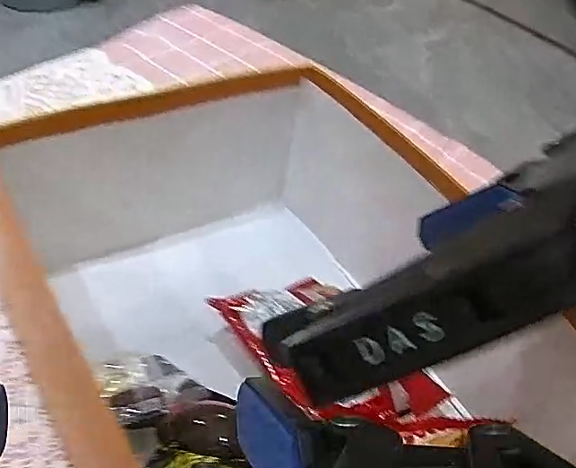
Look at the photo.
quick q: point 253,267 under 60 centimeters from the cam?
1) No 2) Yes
2

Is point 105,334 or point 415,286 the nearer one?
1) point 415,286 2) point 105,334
1

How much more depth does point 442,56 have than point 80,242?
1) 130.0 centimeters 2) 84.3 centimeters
1

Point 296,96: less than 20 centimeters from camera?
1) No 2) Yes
1

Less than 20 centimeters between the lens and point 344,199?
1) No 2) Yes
1

